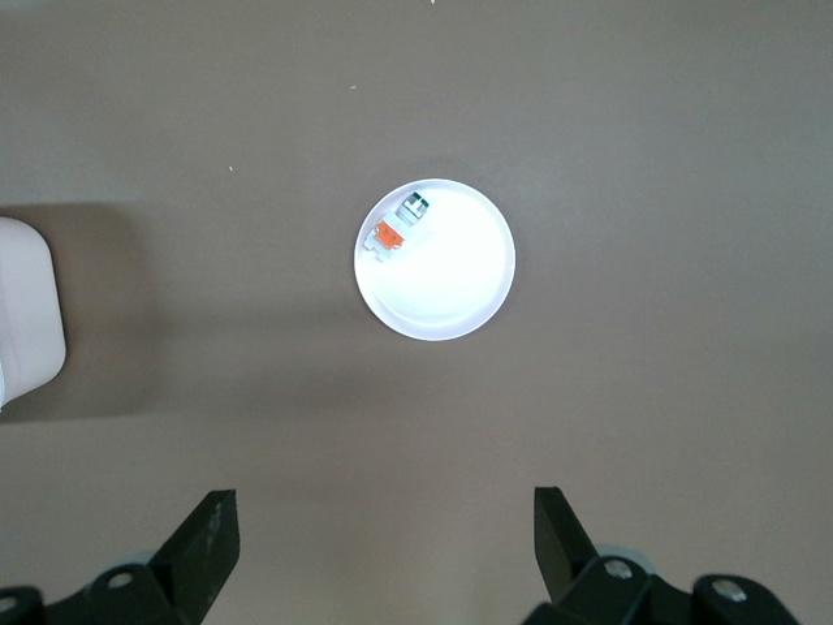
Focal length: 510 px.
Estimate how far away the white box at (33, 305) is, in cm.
56.8
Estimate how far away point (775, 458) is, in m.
0.640
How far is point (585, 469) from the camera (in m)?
0.638
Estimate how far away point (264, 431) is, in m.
0.624
